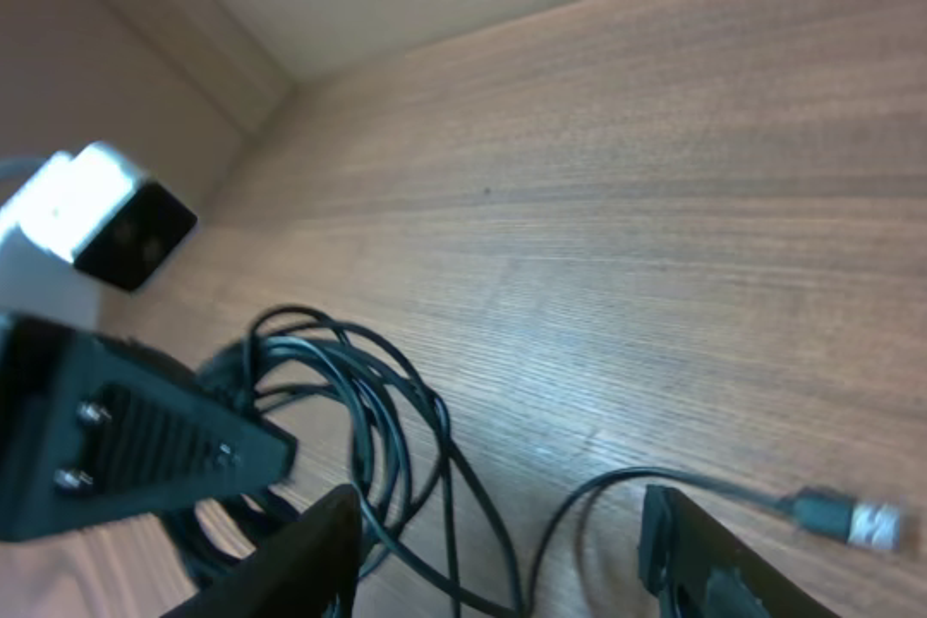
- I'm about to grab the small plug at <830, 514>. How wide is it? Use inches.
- 0.6 inches
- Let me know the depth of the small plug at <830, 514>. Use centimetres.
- 18.7 centimetres
